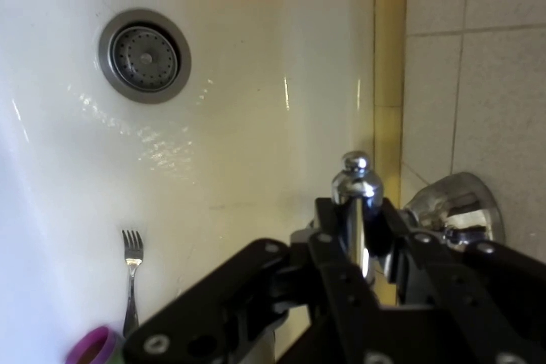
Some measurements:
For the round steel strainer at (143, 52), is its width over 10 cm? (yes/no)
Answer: No.
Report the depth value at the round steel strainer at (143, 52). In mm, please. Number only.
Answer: 494
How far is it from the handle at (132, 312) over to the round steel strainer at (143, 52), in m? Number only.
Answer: 0.425
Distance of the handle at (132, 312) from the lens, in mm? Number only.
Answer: 633
